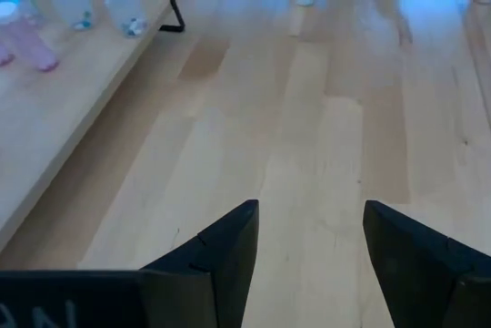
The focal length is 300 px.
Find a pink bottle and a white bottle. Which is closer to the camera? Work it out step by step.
Pink bottle: at (7, 19), depth ≈ 26.9 cm
White bottle: at (75, 15), depth ≈ 34.2 cm
Compare the depths: 26.9 < 34.2
Answer: pink bottle
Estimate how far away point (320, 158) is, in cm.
30.9
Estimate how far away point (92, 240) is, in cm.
26.2
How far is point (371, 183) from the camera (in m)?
0.29
